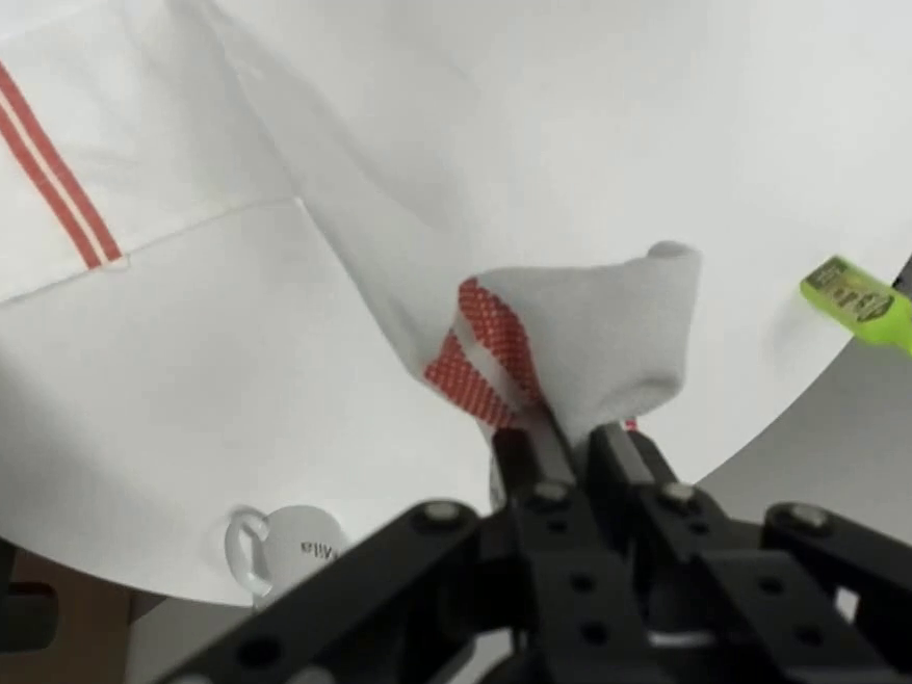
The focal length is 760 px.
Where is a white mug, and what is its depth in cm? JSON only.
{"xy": [294, 545], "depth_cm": 65.6}
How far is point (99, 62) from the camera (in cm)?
45.3
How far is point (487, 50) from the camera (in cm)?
49.4
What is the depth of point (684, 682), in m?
0.090
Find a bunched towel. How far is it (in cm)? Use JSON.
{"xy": [617, 322], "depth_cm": 16.7}
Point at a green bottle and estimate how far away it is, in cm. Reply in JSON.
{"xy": [865, 301], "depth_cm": 61.1}
